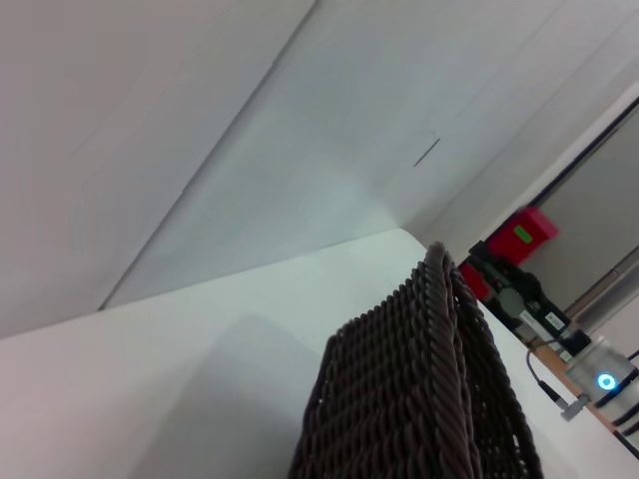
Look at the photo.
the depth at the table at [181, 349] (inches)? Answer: The table at [181, 349] sits about 17.7 in away.
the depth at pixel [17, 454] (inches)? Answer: Pixel [17, 454] sits about 12.1 in away.
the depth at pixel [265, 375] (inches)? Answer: Pixel [265, 375] sits about 19.5 in away.
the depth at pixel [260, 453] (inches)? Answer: Pixel [260, 453] sits about 16.7 in away.
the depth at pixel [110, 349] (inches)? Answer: Pixel [110, 349] sits about 15.9 in away.
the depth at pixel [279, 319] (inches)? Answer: Pixel [279, 319] sits about 22.7 in away.
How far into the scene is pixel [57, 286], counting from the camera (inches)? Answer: Estimated at 14.2 in.
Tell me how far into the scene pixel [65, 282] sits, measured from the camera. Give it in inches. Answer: 14.3 in, roughly.
